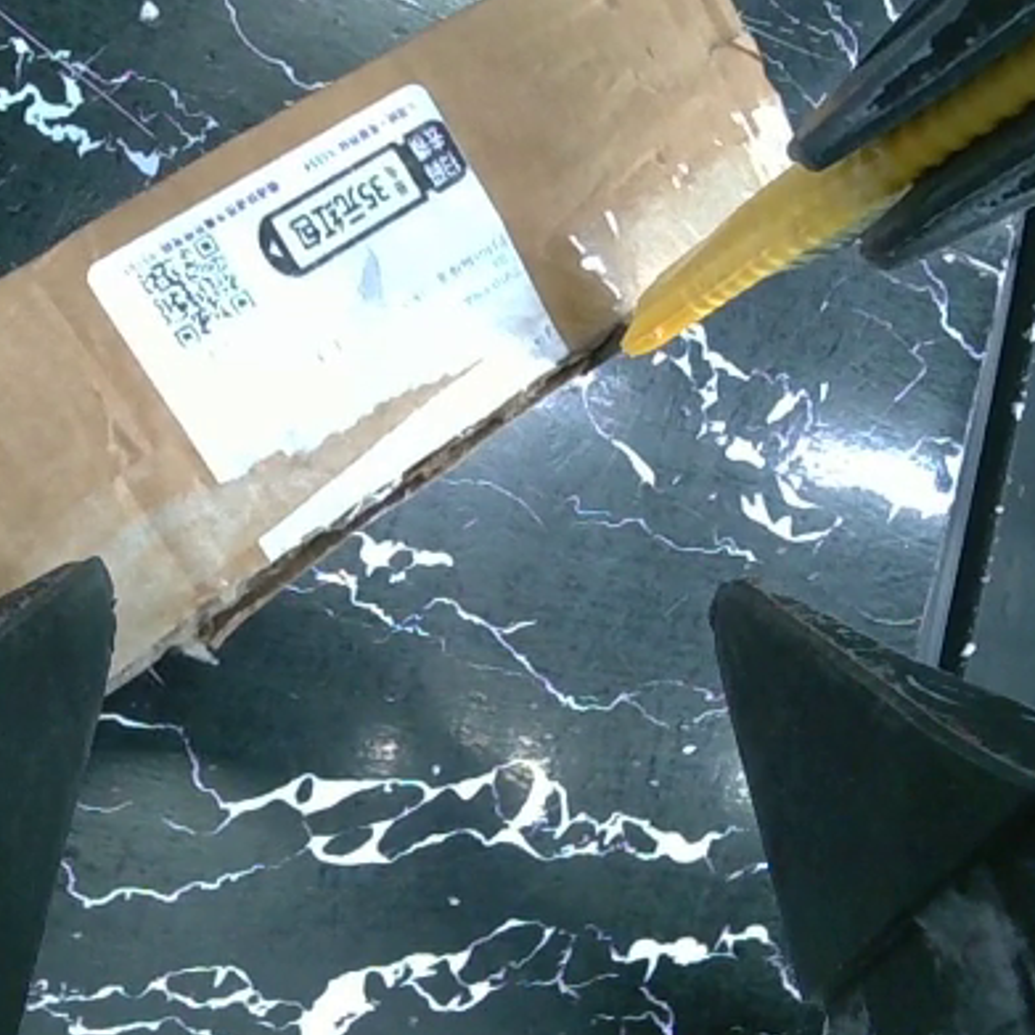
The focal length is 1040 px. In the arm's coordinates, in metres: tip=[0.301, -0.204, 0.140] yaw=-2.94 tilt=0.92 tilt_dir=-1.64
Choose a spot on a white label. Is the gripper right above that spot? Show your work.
White label: at (350, 276)
Spot straight below the gripper: (322, 568)
Offset right in the image ≈ 0.002 m
Offset up in the image ≈ 0.057 m
Image right, in the arm's axes = (cos(yaw), sin(yaw)) = (cos(-2.94), sin(-2.94)) = (-0.980, -0.200)
Image up, in the arm's axes = (-sin(yaw), cos(yaw)) = (0.200, -0.980)
Move = offset right · image right + offset up · image up = 0.002 · (-0.980, -0.200) + 0.057 · (0.200, -0.980) = (0.009, -0.056) m
Goal = tip + move = (0.301, -0.204) + (0.009, -0.056) = (0.310, -0.260) m
Distance to move = √(0.009² + (-0.056)²) = 0.057 m
Lined up (within 0.02 m)? 0.057 ≥ 0.02, so no
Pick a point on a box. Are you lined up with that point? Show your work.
Box: at (279, 340)
Spot straight below the gripper: (322, 568)
Offset right in the image ≈ -0.011 m
Offset up in the image ≈ 0.043 m
Image right, in the arm's axes = (cos(yaw), sin(yaw)) = (cos(-2.94), sin(-2.94)) = (-0.980, -0.200)
Image up, in the arm's axes = (-sin(yaw), cos(yaw)) = (0.200, -0.980)
Move = offset right · image right + offset up · image up = -0.011 · (-0.980, -0.200) + 0.043 · (0.200, -0.980) = (0.019, -0.040) m
Goal = tip + move = (0.301, -0.204) + (0.019, -0.040) = (0.320, -0.244) m
Distance to move = √(0.019² + (-0.040)²) = 0.044 m
Lined up (within 0.02 m)? 0.044 ≥ 0.02, so no
